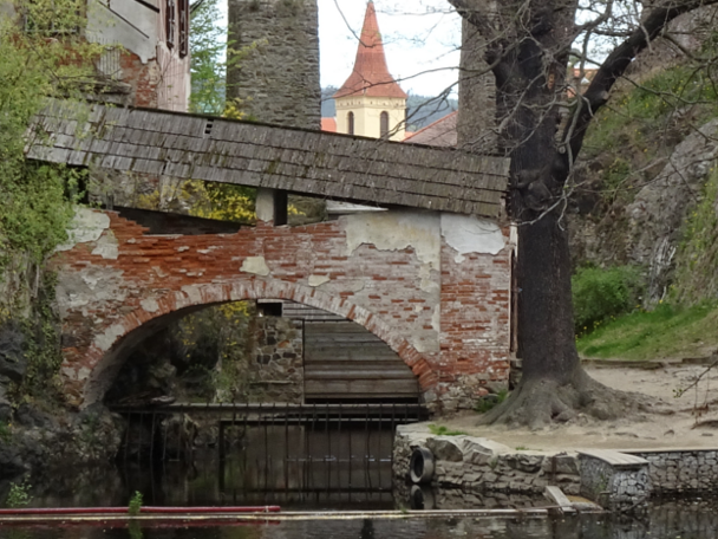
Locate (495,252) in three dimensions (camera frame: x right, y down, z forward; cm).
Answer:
(153, -19, 1762)

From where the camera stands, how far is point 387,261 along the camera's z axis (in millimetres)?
17738

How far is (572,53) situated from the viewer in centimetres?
1284

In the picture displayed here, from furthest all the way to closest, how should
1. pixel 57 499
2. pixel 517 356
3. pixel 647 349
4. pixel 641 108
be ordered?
pixel 641 108 > pixel 647 349 > pixel 517 356 > pixel 57 499

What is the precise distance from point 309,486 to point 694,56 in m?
8.49

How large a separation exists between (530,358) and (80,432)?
16.9 feet

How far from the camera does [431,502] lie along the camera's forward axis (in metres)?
14.4

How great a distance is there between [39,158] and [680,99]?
10009 mm

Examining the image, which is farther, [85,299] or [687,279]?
[687,279]

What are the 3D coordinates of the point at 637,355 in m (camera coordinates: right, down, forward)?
(4.27, 1.32, 23.99)

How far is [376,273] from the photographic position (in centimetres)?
1775

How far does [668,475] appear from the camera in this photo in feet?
46.4

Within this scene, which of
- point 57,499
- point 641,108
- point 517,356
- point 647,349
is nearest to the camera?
point 57,499

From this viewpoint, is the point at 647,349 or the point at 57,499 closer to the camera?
the point at 57,499

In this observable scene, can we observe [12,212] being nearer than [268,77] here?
Yes

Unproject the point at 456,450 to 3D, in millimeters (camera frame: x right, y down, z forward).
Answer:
(940, 1740, 15143)

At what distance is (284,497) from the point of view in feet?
51.6

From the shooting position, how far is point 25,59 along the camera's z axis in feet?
57.5

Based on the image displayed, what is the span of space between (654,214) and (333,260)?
13334 millimetres

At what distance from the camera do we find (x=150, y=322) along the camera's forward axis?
18.2 m

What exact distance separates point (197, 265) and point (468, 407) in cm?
344

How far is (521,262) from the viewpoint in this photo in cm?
1673

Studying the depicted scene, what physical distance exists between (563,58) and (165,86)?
41.6 ft
